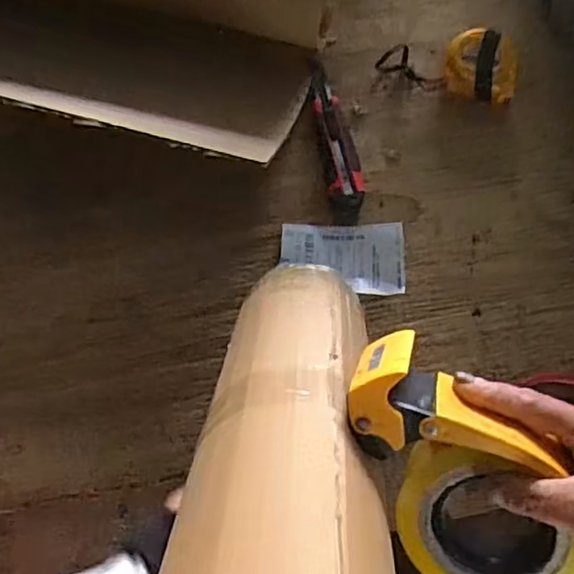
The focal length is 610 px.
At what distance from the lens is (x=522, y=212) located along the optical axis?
2.097 feet

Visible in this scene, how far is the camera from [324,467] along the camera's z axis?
313 millimetres

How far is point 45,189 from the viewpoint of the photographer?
65.1cm

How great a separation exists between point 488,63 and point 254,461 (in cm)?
50.6

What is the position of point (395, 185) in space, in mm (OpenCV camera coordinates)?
(115, -108, 653)

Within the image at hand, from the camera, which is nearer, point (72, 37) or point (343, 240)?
point (343, 240)

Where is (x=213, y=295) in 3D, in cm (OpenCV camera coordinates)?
(-7.7, 0.9, 64.3)

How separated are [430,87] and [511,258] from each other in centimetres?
20.4

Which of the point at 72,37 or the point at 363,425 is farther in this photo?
the point at 72,37

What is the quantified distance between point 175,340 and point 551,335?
382 millimetres

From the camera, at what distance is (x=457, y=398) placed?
0.37 m

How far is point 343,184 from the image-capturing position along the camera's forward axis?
646 mm

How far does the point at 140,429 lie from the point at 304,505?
364mm

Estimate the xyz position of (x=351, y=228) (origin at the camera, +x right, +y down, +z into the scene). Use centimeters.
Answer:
(6.7, -6.1, 64.4)

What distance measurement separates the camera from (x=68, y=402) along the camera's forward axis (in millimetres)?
615

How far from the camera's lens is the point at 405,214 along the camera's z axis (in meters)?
0.64

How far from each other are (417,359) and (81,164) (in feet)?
1.32

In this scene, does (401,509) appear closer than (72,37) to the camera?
Yes

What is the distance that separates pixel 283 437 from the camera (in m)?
0.34

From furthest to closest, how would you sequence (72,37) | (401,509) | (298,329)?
(72,37)
(298,329)
(401,509)

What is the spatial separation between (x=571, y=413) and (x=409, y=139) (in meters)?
0.39

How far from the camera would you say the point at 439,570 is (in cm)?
38.9

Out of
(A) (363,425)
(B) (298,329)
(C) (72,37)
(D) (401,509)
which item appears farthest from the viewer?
(C) (72,37)
